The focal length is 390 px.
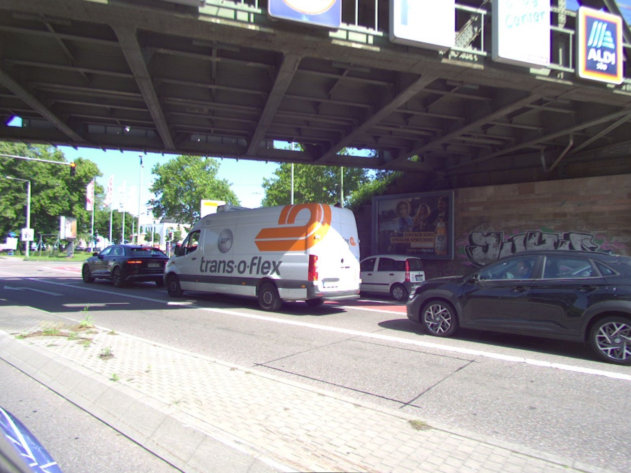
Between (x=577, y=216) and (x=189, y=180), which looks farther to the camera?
(x=189, y=180)

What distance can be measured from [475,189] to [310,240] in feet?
31.7

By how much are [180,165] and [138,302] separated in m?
40.6

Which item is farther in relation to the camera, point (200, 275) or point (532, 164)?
point (532, 164)

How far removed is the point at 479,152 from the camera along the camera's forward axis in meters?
15.4

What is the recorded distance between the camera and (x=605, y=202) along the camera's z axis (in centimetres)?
1298

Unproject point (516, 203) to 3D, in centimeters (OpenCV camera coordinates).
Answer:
(767, -123, 1472)

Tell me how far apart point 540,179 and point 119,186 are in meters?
62.8

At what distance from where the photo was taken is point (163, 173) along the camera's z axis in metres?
48.9

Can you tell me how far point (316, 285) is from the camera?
8.86 m

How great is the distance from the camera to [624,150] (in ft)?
45.1

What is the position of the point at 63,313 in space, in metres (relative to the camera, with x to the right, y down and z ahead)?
(-5.62, 1.67, 9.00)

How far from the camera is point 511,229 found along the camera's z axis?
585 inches

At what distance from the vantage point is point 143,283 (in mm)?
15726

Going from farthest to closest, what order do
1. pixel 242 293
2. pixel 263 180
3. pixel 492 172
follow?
1. pixel 263 180
2. pixel 492 172
3. pixel 242 293

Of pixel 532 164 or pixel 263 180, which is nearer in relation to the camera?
pixel 532 164

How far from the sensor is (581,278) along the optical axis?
5.63 meters

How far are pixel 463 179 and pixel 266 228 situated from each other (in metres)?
11.4

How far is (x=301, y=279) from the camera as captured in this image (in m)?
9.02

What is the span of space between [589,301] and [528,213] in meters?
9.95

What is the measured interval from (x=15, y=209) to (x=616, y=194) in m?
86.5

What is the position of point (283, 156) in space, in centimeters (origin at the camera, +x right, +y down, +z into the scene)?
(-129, -316, 1602)

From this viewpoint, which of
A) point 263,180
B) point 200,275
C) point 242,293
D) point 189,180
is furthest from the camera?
point 189,180
